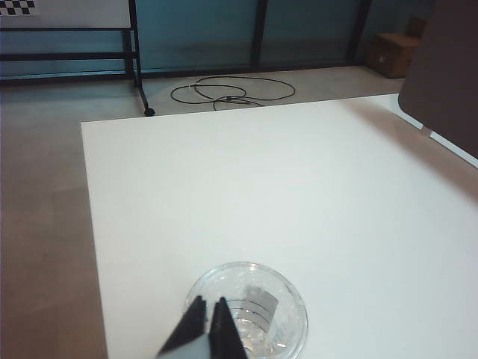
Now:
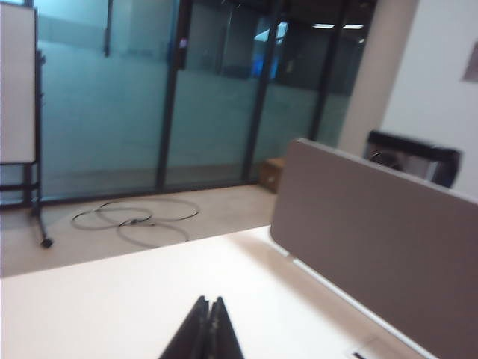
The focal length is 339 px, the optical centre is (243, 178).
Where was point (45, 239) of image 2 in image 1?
[147, 109]
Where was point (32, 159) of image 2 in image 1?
[129, 25]
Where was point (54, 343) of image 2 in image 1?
[150, 189]
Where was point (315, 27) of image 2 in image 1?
out of view
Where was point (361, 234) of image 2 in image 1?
out of view
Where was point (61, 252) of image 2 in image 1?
hidden
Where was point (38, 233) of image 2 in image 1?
[141, 103]
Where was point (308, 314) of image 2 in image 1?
[453, 197]
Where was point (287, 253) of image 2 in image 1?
[421, 126]
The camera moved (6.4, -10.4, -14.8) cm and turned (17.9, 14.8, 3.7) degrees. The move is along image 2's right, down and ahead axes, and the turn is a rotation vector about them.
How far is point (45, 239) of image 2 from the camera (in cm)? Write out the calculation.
In image 1: (147, 109)
Lens distortion: small
Corrected for the turn = (147, 109) rotated by (-17.9, -14.8, -3.7) degrees = (43, 225)
Disparity in y = 225 - 239 = -14 px
Pixels from centre = 225 - 178 = 47 px
Depth = (focal length * move down - pixels from centre * move ahead) / disparity = (339 * (-10.4) - 47 * (-14.8)) / (-14) = (-3525.6 - (-695.6)) / (-14) = -2830 / (-14) = 202.1 cm
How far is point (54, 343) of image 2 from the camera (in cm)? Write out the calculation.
In image 1: (150, 189)
Lens distortion: small
Corrected for the turn = (150, 189) rotated by (-17.9, -14.8, -3.7) degrees = (40, 319)
Disparity in y = 319 - 343 = -24 px
Pixels from centre = 319 - 178 = 141 px
Depth = (focal length * move down - pixels from centre * move ahead) / disparity = (339 * (-10.4) - 141 * (-14.8)) / (-24) = (-3525.6 - (-2086.8)) / (-24) = -1438.8 / (-24) = 59.9 cm
